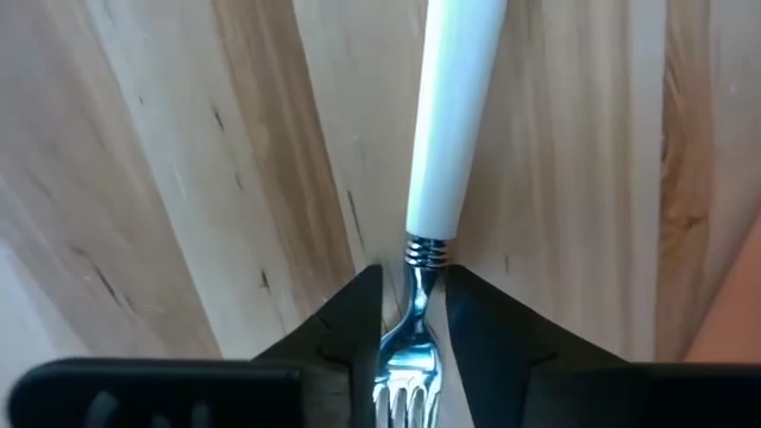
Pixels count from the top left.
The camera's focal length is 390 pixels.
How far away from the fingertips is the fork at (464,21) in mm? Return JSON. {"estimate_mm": 67}
